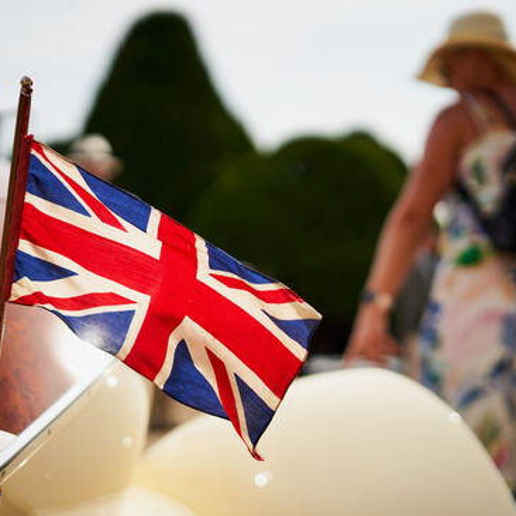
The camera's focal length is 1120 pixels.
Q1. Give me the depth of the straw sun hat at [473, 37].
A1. Along the camera's viewing axis, the straw sun hat at [473, 37] is 2.55 metres out.

